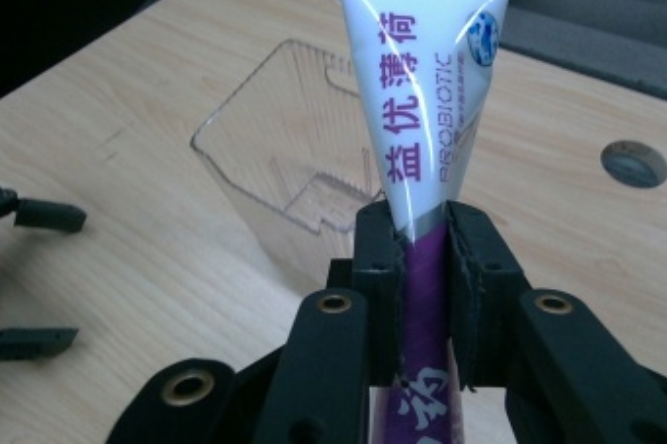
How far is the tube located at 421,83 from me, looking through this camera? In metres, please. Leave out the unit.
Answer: 0.091
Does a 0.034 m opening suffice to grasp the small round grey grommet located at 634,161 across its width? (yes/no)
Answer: No.
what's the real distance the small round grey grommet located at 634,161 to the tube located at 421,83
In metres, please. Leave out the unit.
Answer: 0.314
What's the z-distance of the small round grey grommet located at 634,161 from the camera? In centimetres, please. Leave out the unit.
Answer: 33.7
